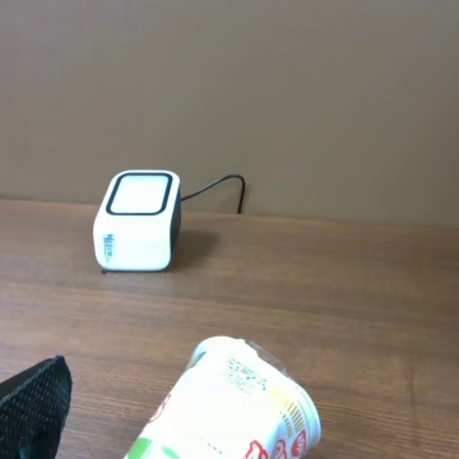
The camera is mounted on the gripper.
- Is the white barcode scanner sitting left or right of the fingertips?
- Confirmed: left.
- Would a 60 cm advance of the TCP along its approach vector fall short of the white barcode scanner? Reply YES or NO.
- NO.
